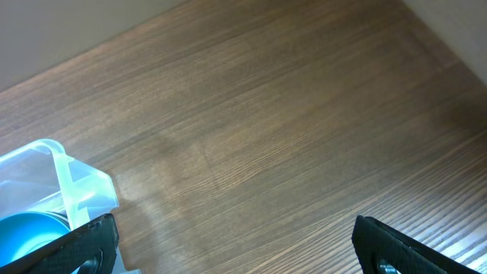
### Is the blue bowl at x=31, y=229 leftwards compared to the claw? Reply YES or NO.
YES.

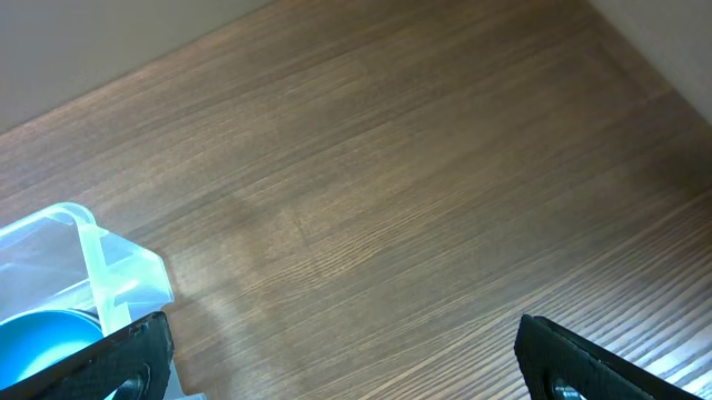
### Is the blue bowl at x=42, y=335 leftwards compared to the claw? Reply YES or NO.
YES.

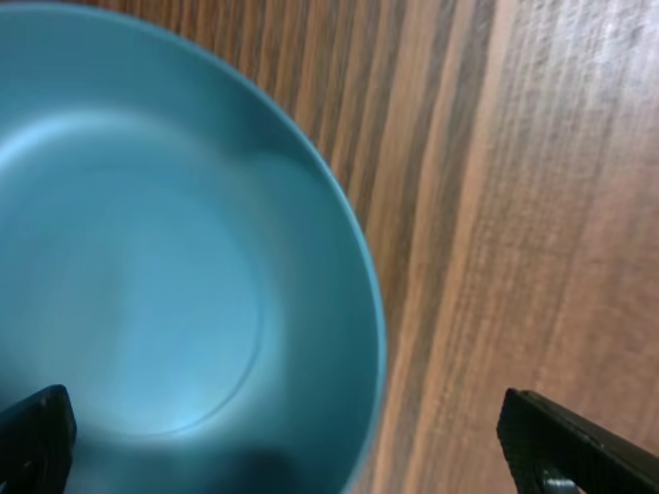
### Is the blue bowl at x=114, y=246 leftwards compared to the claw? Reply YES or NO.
YES.

